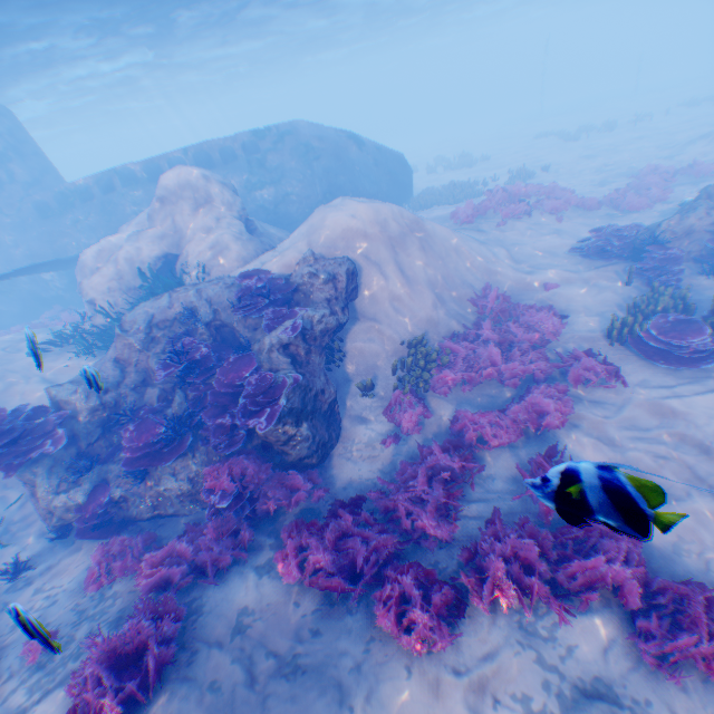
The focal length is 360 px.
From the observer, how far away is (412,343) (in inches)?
377

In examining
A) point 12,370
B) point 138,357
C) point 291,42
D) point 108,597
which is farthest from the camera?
point 291,42

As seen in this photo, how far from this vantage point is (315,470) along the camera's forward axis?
746 centimetres

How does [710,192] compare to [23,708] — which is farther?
[710,192]

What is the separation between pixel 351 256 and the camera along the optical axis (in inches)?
398

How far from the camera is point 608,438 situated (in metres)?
7.06

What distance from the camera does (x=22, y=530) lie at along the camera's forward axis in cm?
848

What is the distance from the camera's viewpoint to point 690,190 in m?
16.4

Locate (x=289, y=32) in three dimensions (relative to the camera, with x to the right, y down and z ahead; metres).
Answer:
(-5.58, -26.78, 29.50)

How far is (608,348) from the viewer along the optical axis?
30.0 feet

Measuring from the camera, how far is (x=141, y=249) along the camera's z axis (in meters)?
13.5

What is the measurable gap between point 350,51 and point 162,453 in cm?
5703

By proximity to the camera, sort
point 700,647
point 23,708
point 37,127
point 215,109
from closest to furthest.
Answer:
1. point 700,647
2. point 23,708
3. point 37,127
4. point 215,109

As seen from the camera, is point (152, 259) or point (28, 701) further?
point (152, 259)

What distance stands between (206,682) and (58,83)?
38.3 metres

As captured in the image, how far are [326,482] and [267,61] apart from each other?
155 ft

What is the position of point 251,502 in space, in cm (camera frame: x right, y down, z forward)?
(-204, 281, 690)

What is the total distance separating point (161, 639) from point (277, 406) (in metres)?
3.63

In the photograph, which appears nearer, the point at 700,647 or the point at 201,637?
the point at 700,647

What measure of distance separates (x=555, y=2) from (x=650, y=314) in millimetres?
67802

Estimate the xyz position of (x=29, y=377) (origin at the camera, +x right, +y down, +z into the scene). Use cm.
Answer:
(-1055, 66, 1150)

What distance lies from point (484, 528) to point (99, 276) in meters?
14.9

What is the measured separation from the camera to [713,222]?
1112 centimetres
